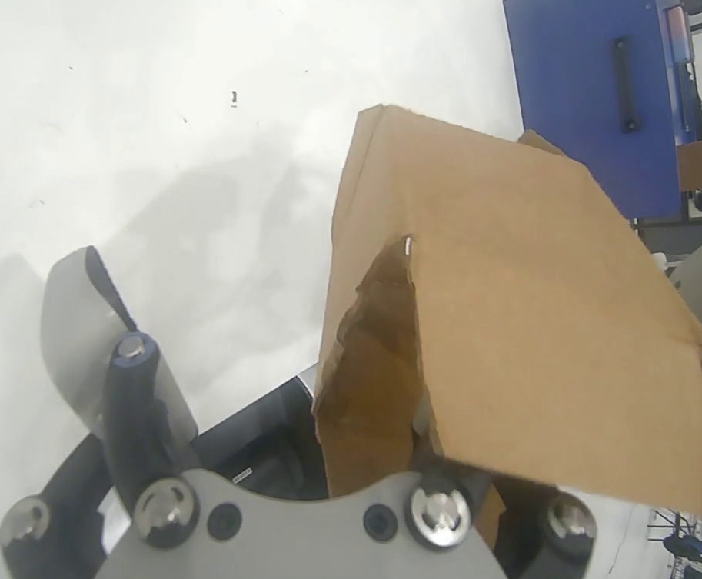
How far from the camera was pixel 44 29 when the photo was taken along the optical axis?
0.16 m

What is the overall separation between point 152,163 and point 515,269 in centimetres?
21.1

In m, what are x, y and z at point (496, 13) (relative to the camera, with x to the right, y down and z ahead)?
(0.220, -0.414, 0.540)

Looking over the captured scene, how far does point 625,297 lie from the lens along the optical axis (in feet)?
0.29

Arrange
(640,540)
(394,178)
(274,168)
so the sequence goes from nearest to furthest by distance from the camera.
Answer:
(394,178) → (274,168) → (640,540)

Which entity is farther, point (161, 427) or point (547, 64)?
point (547, 64)

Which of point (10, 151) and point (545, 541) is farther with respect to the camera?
point (10, 151)

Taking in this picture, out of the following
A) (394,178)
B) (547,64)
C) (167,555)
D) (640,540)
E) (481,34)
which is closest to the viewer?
(167,555)

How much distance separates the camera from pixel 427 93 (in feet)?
1.35

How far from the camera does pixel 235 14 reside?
9.52 inches

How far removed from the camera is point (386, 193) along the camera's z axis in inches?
3.98

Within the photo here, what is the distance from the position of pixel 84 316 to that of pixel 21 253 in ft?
0.45

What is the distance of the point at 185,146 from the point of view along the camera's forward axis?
0.727 feet

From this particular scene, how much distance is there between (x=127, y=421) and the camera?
2.65 inches

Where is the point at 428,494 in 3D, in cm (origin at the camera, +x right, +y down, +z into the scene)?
(1.3, 3.5, 6.6)

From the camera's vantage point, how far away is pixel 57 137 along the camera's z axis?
0.561ft

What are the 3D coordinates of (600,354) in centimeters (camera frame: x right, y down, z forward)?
(4.9, 1.3, 7.7)

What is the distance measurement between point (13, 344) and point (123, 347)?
14.7cm

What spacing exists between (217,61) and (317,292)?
0.612 feet

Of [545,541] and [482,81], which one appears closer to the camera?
[545,541]

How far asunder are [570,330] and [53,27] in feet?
0.88

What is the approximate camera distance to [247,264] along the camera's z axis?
0.26 meters

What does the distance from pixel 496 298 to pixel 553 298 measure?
1.3 cm
